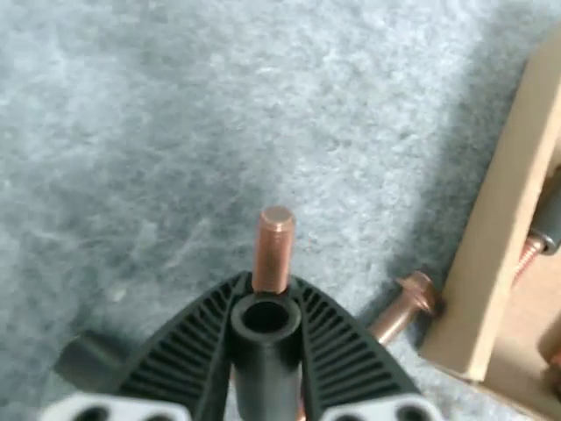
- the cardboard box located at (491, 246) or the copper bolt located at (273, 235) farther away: The cardboard box.
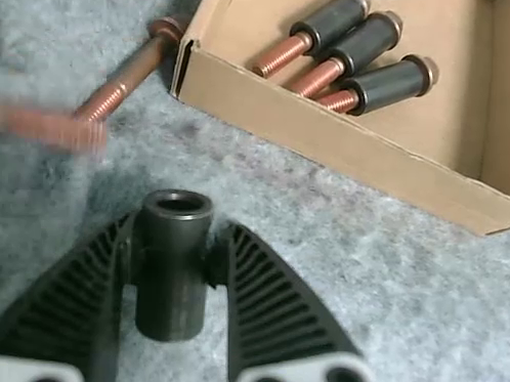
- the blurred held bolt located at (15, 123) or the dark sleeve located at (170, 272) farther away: The blurred held bolt.
